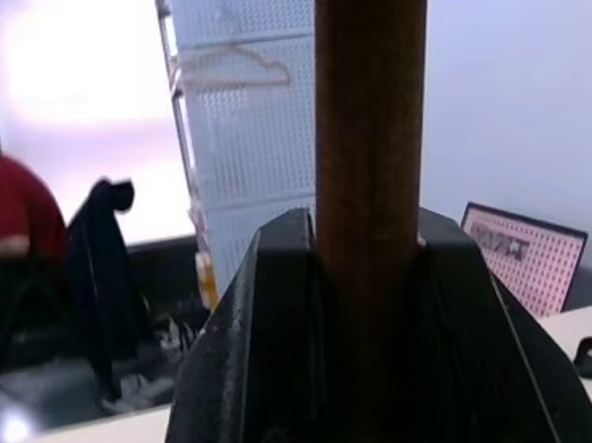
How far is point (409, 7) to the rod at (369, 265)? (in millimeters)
30 mm.
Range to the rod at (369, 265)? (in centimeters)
7.5 cm.
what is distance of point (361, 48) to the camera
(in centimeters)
6.7 cm.
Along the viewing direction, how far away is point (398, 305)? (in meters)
0.076 m.
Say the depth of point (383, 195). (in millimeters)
72 mm.
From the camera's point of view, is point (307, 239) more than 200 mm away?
No.
